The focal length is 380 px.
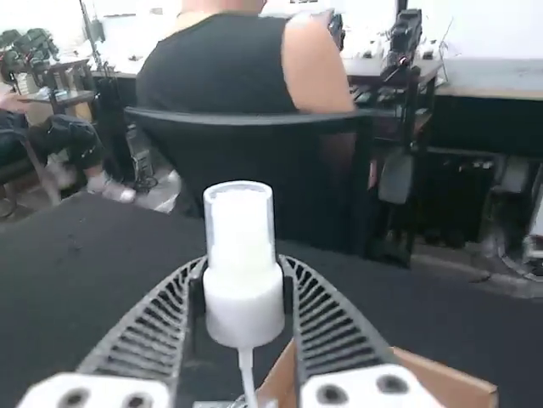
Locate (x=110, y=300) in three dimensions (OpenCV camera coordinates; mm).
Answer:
(-183, 119, 454)

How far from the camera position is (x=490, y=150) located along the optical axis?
1494 mm

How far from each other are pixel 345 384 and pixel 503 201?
1.781 meters

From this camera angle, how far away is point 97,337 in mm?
408

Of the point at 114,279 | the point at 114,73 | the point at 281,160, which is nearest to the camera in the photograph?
the point at 114,279

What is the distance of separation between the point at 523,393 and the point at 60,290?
498 mm

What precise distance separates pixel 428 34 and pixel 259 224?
6.325 feet

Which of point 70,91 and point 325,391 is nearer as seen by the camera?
point 325,391

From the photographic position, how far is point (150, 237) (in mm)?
556

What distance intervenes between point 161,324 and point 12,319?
442 mm

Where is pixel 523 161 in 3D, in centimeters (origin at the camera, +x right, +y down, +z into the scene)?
(98.0, -14.1, 147.0)

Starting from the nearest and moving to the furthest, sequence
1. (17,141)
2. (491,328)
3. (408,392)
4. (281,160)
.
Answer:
1. (408,392)
2. (491,328)
3. (281,160)
4. (17,141)

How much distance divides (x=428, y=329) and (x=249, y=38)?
0.443m

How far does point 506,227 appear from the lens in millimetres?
1668

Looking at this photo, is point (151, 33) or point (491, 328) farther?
point (151, 33)

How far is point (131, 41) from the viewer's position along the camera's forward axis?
8.785ft

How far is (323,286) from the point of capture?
0.111 meters

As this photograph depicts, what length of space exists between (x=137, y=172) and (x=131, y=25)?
1021mm

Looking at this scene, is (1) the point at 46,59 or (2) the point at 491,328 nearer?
(2) the point at 491,328

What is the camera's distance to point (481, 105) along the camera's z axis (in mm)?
1431

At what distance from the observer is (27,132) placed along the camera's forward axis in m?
1.729

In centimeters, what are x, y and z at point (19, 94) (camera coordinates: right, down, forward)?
(-120.1, -50.4, 186.9)

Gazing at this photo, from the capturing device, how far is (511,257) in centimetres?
157.1
